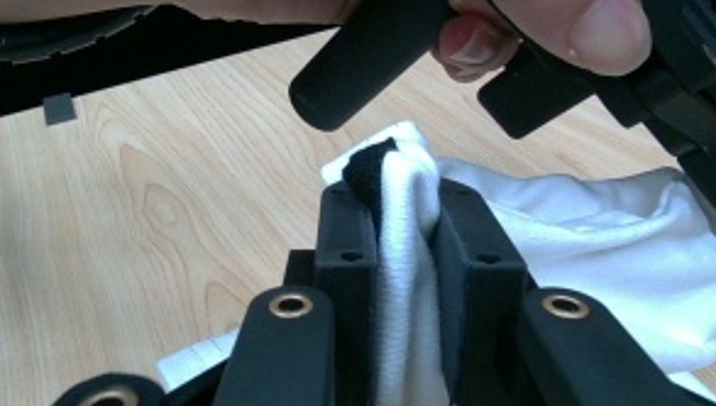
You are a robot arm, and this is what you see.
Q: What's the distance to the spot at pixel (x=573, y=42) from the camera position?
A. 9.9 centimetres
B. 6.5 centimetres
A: A
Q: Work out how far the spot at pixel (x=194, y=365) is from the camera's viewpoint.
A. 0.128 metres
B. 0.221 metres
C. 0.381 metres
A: B
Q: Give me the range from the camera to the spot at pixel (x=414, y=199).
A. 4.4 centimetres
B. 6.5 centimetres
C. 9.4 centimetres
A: C
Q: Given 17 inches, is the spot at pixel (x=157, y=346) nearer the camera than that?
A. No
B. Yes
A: B
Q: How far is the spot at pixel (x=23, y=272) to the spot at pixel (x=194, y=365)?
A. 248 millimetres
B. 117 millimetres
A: B
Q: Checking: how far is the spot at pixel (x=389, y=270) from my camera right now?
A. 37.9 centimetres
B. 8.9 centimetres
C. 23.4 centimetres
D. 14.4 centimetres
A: B
